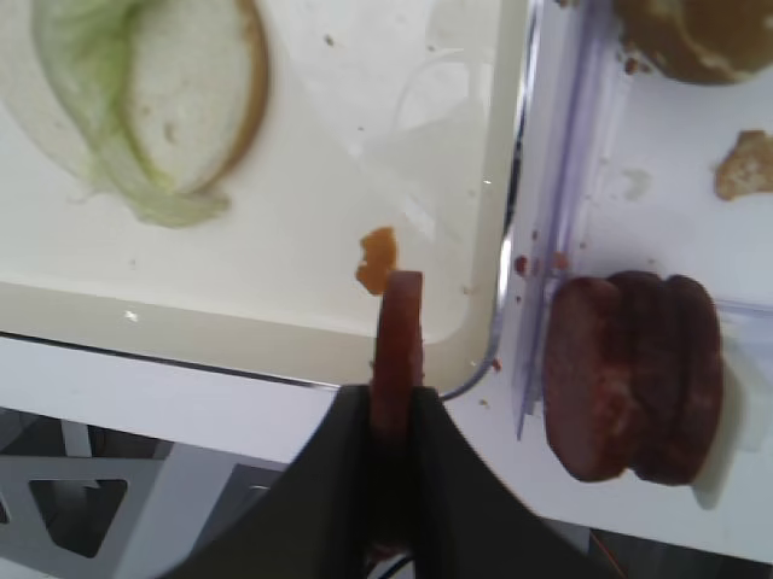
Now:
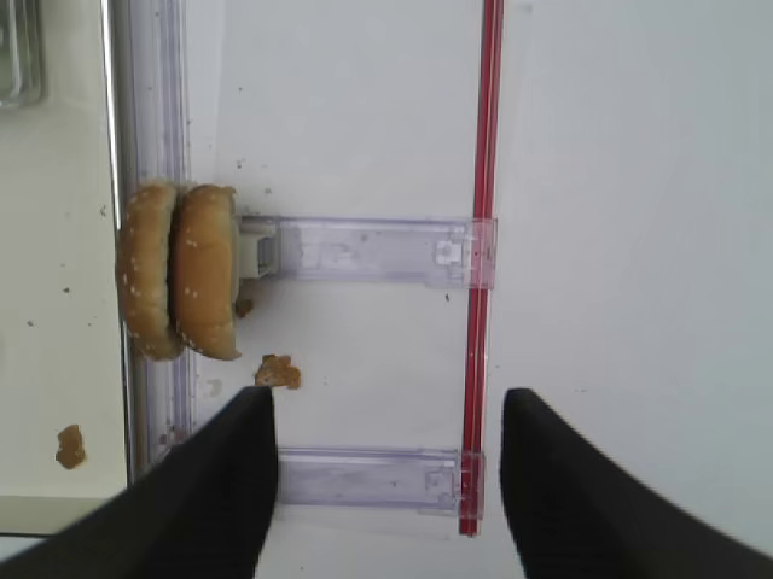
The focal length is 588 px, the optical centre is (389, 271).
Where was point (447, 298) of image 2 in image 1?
out of view
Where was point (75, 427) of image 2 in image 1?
[388, 229]
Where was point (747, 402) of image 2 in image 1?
out of view
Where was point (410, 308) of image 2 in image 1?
out of view
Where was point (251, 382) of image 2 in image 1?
[708, 182]
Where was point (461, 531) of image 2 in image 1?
out of view
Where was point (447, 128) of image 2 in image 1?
out of view
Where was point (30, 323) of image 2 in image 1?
[335, 43]
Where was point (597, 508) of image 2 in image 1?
on the gripper
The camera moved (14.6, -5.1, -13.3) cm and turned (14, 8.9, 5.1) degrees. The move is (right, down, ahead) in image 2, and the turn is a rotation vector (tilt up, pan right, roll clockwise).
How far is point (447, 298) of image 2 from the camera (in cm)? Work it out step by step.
Same point in image 1: out of view, so can't triangulate
Depth ≈ 32.3 cm
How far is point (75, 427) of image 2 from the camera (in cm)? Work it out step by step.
Same point in image 1: (388, 229)
Lens distortion: small
Corrected for the turn = (388, 229) rotated by (-14, -8.9, -5.1) degrees = (298, 379)
Parallax in x = 298 - 75 = 223 px
Pixels from centre = 298 - 389 = -91 px
Depth = (focal length * move right - pixels from centre * move ahead) / parallax = (588 * 14.6 - (-91) * (-13.3)) / 223 = (8584.8 - 1210.3) / 223 = 7374.5 / 223 = 33.1 cm
